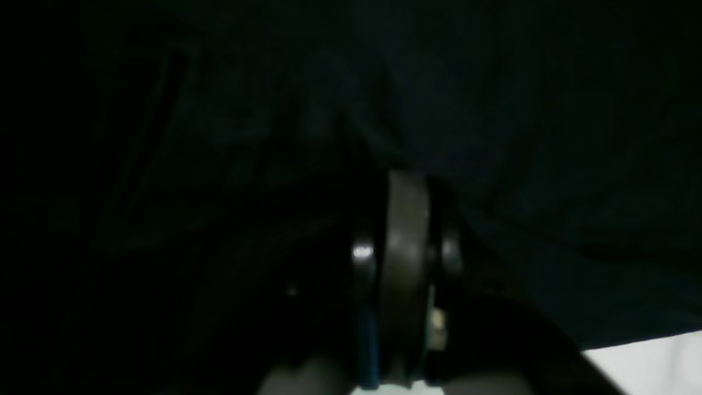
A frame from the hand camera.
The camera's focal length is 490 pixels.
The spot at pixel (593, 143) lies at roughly 21 centimeters from the camera.
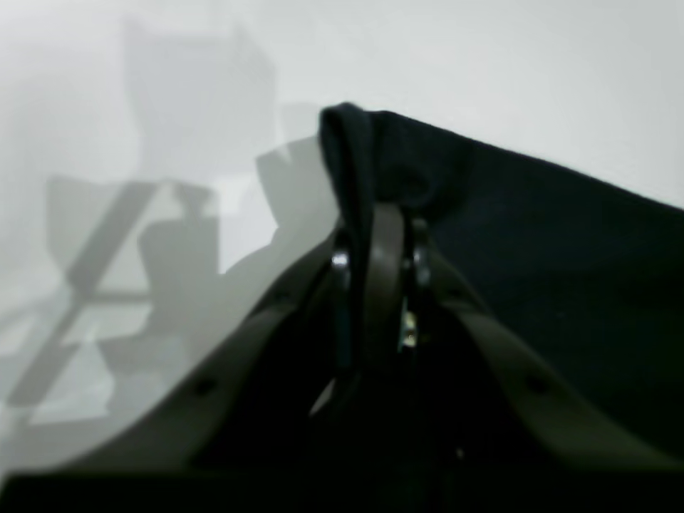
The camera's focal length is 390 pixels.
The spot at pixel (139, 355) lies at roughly 14 centimeters from the camera.
